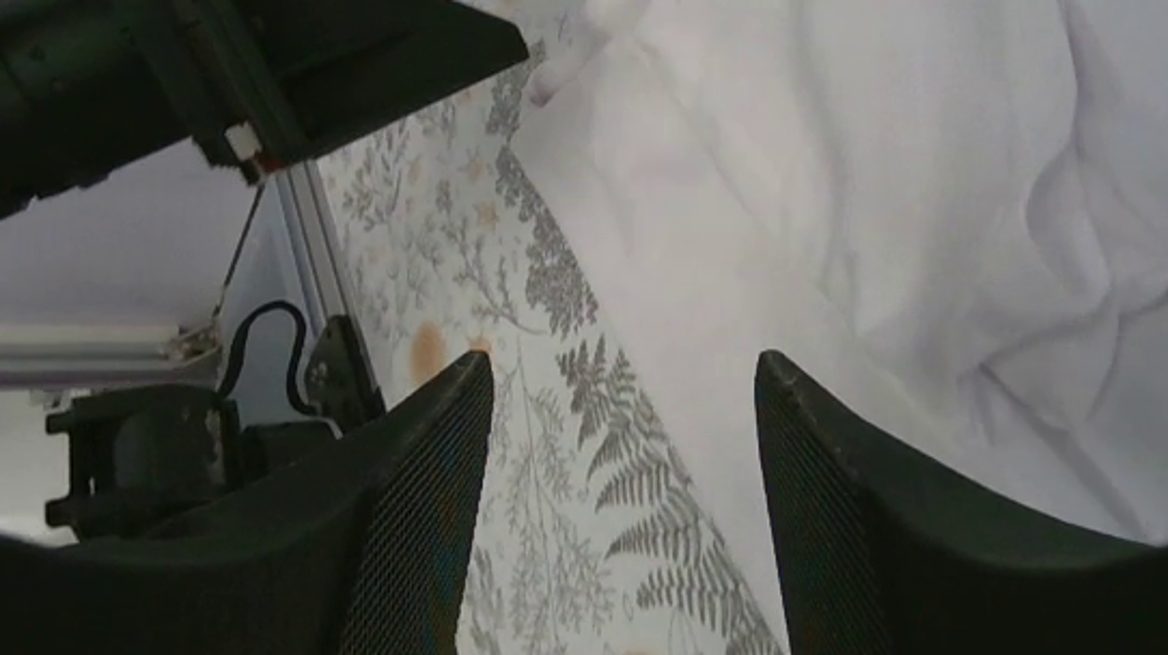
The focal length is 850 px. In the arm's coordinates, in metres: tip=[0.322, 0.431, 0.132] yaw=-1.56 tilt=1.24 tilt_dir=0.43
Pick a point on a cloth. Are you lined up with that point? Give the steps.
Cloth: at (804, 147)
Spot straight below the gripper: (952, 381)
Offset right in the image ≈ -0.042 m
Offset up in the image ≈ 0.072 m
Image right, in the arm's axes = (cos(yaw), sin(yaw)) = (cos(-1.56), sin(-1.56)) = (0.011, -1.000)
Image up, in the arm's axes = (-sin(yaw), cos(yaw)) = (1.000, 0.011)
Move = offset right · image right + offset up · image up = -0.042 · (0.011, -1.000) + 0.072 · (1.000, 0.011) = (0.072, 0.043) m
New position = tip + move = (0.322, 0.431) + (0.072, 0.043) = (0.394, 0.474) m
Distance to move = √(0.072² + 0.043²) = 0.084 m
Lined up (within 0.02 m)? 0.084 ≥ 0.02, so no
